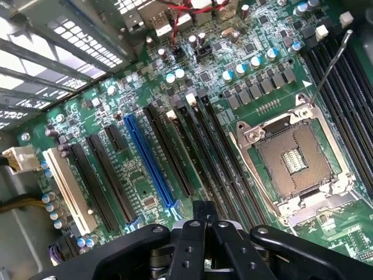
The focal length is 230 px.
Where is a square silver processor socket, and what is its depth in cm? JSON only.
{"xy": [291, 160], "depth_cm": 20.1}
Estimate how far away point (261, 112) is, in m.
0.202
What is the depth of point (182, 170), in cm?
20.5
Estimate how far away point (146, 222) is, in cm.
21.8
